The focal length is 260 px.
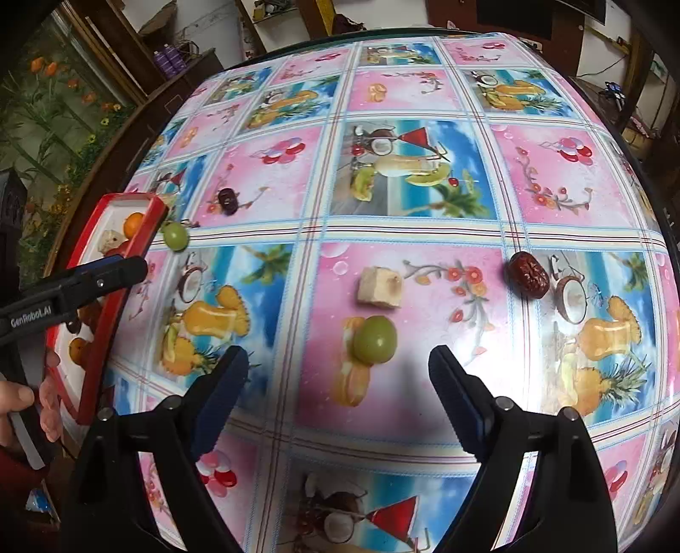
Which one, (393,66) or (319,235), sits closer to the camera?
(319,235)

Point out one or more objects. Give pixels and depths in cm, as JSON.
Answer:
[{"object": "round green grape", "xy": [374, 339], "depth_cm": 13.0}, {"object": "patterned tablecloth", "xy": [407, 179], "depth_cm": 18.7}, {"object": "red date", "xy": [527, 275], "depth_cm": 12.3}, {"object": "pale fruit chunk", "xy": [380, 287], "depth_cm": 13.6}]

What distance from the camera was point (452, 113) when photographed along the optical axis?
0.207 m

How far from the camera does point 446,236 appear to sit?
162 millimetres

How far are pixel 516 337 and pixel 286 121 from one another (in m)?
0.306

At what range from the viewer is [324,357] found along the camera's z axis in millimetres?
152

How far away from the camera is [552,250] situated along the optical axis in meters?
0.136

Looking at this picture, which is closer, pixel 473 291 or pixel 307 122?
pixel 473 291

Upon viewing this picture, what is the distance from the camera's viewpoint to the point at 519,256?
12.9 cm

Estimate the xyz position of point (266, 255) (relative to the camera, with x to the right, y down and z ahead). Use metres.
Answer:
(-0.053, -0.018, 0.191)

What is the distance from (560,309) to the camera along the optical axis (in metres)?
0.122

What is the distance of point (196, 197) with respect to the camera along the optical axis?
0.818 ft

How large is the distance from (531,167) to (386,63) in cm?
26.9

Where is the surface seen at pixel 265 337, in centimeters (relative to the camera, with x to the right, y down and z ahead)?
(-4.8, 3.8, 16.6)

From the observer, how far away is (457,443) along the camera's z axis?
0.114 meters

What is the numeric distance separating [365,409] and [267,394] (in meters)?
0.063

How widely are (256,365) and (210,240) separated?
12.4 centimetres

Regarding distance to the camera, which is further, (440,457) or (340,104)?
(340,104)
